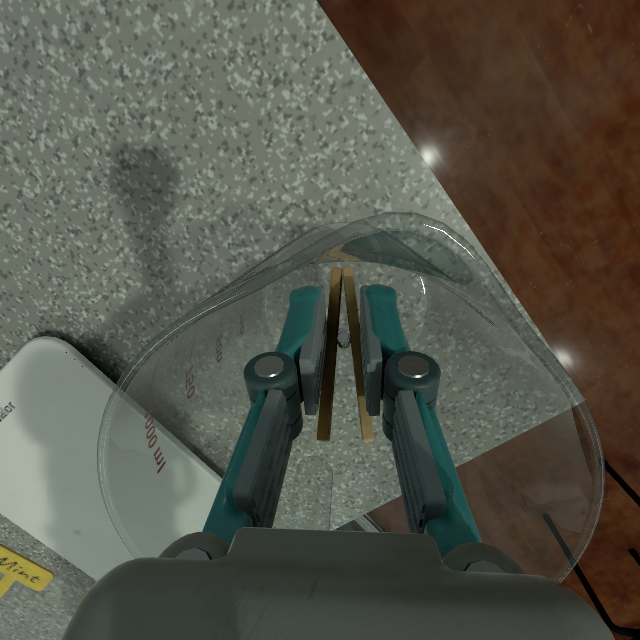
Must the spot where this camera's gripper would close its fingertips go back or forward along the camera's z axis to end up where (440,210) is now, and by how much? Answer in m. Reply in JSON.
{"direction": "forward", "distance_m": 0.063}

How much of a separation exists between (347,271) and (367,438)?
0.069 metres

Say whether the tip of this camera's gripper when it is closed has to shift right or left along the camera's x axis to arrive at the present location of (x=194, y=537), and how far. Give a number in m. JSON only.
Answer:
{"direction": "left", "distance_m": 0.031}

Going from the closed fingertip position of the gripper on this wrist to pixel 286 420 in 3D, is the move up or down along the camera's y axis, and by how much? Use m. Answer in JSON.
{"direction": "down", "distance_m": 0.022}

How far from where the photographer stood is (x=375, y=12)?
89.6 cm

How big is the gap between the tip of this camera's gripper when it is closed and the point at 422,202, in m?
0.103

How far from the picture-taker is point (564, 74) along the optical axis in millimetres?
916

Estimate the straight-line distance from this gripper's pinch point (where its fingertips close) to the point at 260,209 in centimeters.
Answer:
10.4

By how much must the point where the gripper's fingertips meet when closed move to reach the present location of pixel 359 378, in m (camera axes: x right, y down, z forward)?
(0.007, 0.018, 0.007)

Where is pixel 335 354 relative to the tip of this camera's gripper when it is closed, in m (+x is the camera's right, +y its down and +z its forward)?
(-0.002, 0.009, 0.014)

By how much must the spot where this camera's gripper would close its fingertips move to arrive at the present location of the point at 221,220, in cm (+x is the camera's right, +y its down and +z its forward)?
(-6.4, -6.1, 7.3)

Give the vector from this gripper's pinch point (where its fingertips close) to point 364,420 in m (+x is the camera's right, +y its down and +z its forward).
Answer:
(0.008, 0.032, 0.001)

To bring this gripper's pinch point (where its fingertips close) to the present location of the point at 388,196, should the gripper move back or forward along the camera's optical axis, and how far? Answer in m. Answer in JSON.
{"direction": "forward", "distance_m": 0.062}

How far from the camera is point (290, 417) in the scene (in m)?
0.107

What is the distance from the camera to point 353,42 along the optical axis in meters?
0.922

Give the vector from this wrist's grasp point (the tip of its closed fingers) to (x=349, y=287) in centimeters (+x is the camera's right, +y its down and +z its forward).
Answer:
(0.4, -1.9, 2.0)

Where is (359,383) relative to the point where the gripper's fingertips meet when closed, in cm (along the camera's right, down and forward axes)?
(0.7, 2.0, 0.6)

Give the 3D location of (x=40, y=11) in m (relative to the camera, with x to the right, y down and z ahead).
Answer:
(-0.134, -0.148, 0.177)
